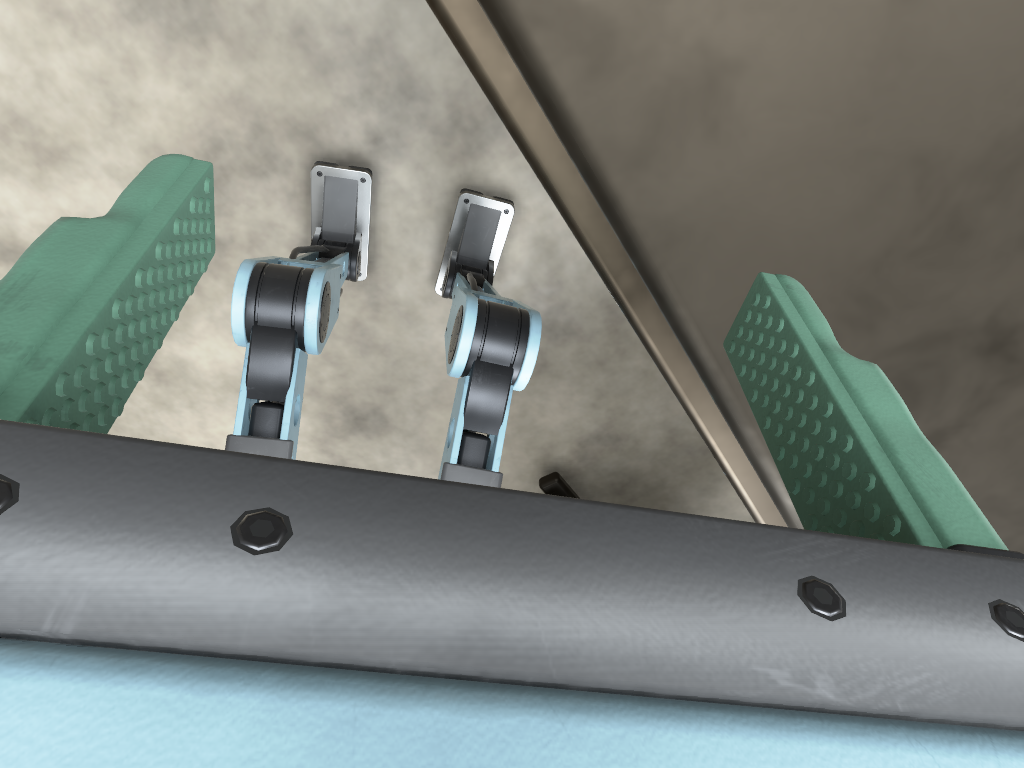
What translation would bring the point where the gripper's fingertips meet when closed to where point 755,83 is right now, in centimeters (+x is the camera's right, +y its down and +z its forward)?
(11.1, -10.7, 16.8)

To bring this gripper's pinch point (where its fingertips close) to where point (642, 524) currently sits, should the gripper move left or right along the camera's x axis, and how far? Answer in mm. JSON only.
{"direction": "right", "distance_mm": 16}

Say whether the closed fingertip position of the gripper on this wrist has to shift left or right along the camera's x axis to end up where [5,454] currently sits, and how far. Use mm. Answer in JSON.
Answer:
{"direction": "left", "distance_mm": 37}

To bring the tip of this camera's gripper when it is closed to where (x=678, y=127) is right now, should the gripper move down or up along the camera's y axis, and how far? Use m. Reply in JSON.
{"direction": "up", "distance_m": 0.092}

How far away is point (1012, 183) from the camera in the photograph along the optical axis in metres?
0.352

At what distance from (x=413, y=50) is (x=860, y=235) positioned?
83.0 centimetres

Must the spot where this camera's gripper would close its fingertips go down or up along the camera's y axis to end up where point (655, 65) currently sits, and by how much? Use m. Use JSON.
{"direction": "up", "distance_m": 0.112}

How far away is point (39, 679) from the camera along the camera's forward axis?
0.046 metres

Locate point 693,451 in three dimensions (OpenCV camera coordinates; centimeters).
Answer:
(38.7, 14.4, 154.0)

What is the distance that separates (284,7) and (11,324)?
1.059 metres

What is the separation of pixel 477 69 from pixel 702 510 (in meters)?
1.463

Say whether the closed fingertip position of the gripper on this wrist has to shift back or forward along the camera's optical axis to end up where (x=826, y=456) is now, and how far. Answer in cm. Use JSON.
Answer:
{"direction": "back", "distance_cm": 3.0}

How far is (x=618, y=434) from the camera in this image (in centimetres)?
150.2

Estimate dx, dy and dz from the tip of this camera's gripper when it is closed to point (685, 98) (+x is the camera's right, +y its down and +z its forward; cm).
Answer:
(8.1, -10.2, 17.1)

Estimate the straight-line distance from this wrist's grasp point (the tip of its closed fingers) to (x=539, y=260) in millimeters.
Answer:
1107

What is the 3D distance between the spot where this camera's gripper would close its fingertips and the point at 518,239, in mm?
1086

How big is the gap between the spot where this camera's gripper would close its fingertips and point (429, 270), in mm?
1117

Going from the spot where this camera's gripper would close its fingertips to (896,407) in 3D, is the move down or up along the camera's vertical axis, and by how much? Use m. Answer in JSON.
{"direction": "down", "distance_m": 0.029}

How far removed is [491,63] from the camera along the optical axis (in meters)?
0.338

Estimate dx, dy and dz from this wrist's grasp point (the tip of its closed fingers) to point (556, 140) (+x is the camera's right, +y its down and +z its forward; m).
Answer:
(0.026, -0.097, 0.211)
